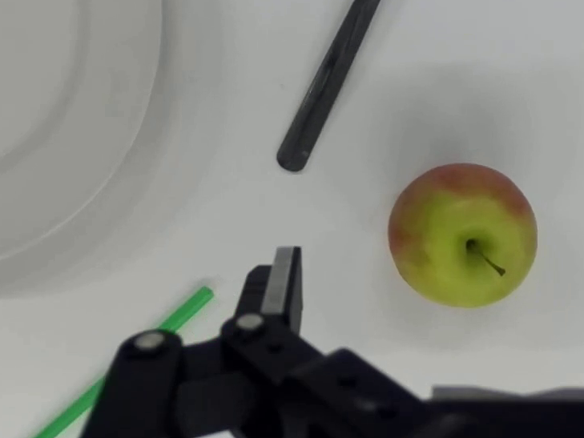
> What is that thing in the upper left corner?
A white plate
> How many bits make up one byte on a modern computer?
Eight bits
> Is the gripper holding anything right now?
No, nothing that can be seen
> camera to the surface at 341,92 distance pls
27.9 cm
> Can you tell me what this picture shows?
A black gripper is over a white surface with a red and green apple, part of a white plate, a dark utensil handle and a thin green stick.
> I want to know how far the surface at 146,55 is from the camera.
25.7 cm
